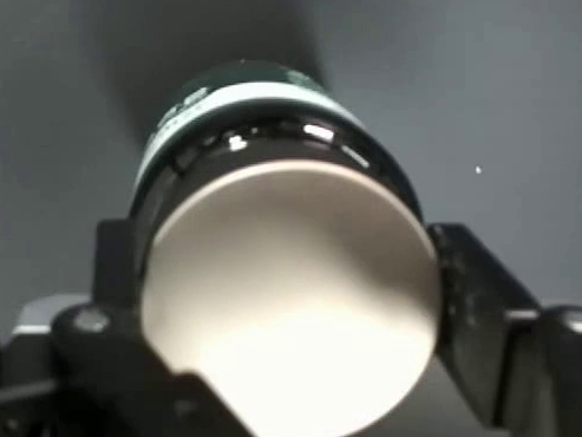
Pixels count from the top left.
<question>Of the two, pixel (x=56, y=117) and pixel (x=307, y=232), which one is farther back?</question>
<answer>pixel (x=56, y=117)</answer>
<question>Depth reading at pixel (x=7, y=177), in cm?</question>
<answer>28.2 cm</answer>
<question>Camera-to-pixel (x=484, y=300) range, in cm?</question>
<answer>14.7 cm</answer>
<question>What's the z-distance of pixel (x=136, y=66) from the camera, in cm?</question>
<answer>27.3 cm</answer>
<question>What's the z-distance of pixel (x=492, y=143) from the camera, in cm?</question>
<answer>29.4 cm</answer>
<question>Depth to pixel (x=564, y=217), please. Measure in cm.</question>
<answer>30.5 cm</answer>
<question>Calculate the distance from pixel (x=136, y=66) to pixel (x=307, y=232). Measure in cm.</question>
<answer>13.7 cm</answer>
